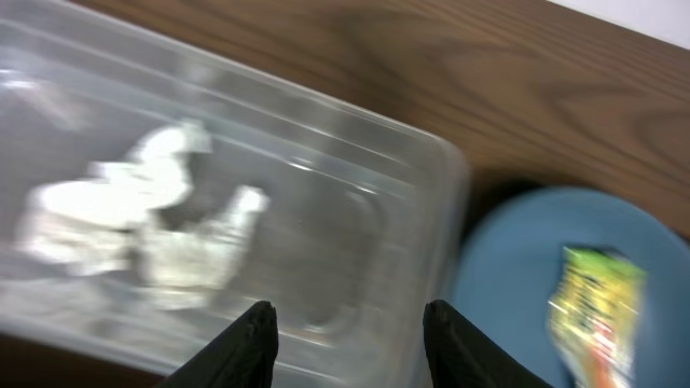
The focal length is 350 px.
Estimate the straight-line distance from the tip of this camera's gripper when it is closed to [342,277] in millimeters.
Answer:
158

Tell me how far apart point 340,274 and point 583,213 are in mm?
181

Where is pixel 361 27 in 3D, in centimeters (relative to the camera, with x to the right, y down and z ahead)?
(1.2, -14.6, 30.4)

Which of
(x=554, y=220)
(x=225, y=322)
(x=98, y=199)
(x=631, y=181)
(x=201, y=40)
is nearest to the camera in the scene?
(x=98, y=199)

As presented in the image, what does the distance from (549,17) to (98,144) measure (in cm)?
40.5

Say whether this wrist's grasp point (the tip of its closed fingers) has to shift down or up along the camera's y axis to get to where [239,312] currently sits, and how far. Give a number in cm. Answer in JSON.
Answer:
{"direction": "down", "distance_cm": 4.6}

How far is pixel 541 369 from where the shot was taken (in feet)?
0.833

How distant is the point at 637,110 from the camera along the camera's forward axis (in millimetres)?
324

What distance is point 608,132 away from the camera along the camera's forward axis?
1.031 feet

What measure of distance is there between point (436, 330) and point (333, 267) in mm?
169

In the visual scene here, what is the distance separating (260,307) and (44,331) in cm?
22.1

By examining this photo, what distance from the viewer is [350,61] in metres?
0.296

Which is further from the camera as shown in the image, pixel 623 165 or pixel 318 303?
pixel 623 165

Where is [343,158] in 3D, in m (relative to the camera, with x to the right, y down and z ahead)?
(-0.003, -0.027, 0.270)

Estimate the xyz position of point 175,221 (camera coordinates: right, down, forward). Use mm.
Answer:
(-119, 19, 241)

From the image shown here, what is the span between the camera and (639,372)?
255 mm

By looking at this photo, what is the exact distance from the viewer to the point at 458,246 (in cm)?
26.9

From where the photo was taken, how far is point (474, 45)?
12.42 inches

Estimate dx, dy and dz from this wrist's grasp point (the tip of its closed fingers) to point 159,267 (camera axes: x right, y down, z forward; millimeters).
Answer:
(-110, 10, 110)

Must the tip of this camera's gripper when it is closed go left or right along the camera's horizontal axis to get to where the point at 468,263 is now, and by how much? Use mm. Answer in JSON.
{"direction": "right", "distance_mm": 85}

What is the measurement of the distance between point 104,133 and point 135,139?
22 mm

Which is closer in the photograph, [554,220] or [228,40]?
[554,220]

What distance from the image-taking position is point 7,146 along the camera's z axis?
237mm

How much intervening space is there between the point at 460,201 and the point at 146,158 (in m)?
0.225

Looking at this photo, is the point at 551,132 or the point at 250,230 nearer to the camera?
the point at 250,230

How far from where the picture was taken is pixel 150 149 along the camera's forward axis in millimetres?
217

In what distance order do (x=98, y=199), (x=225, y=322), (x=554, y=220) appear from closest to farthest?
(x=98, y=199), (x=225, y=322), (x=554, y=220)
